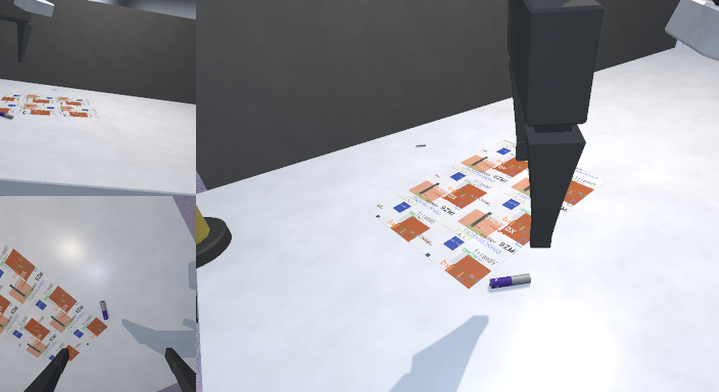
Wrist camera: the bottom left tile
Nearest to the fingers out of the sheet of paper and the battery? battery
